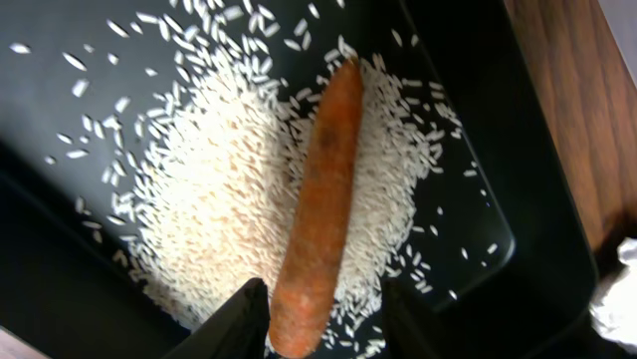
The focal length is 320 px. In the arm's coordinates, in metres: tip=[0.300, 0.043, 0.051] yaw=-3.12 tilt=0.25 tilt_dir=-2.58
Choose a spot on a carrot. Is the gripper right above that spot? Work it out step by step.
Carrot: at (309, 275)
Where the gripper would land: (298, 233)
Gap right in the picture ≈ 0.004 m
Gap up in the picture ≈ -0.017 m
Picture right, in the arm's axes = (cos(yaw), sin(yaw)) = (cos(-3.12), sin(-3.12)) = (-1.000, -0.022)
Picture up, in the arm's axes = (-sin(yaw), cos(yaw)) = (0.022, -1.000)
Move = gap right * picture right + gap up * picture up = 0.004 * (-1.000, -0.022) + (-0.017) * (0.022, -1.000) = (-0.004, 0.017) m
Target = tip + move = (0.300, 0.043) + (-0.004, 0.017) = (0.296, 0.060) m
Distance to move = sqrt((-0.004)^2 + 0.017^2) = 0.017 m
Lined up (within 0.02 m)? 0.017 < 0.02, so yes
